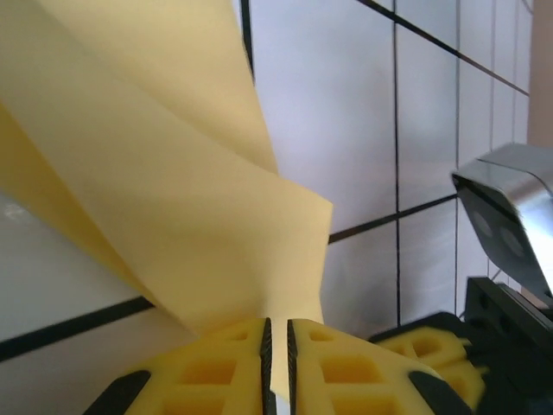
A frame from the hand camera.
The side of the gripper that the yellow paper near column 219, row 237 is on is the left.
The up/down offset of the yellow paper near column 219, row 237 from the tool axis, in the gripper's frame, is 2.6 cm up.
